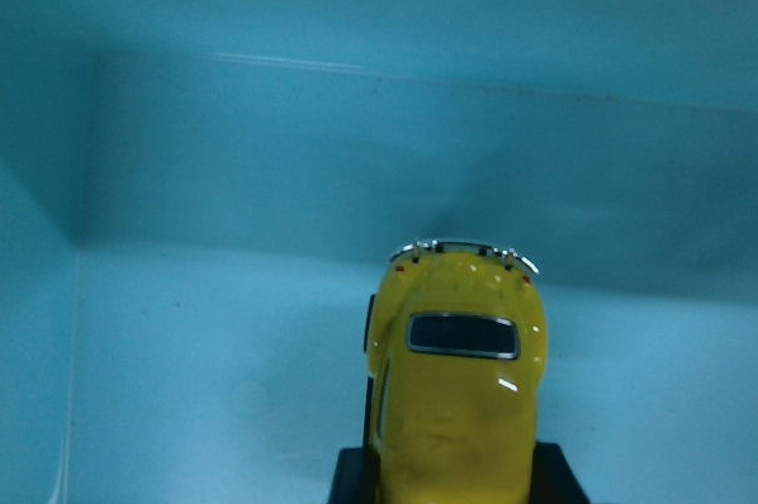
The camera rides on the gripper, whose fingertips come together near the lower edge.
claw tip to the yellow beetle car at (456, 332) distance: 1.8 in
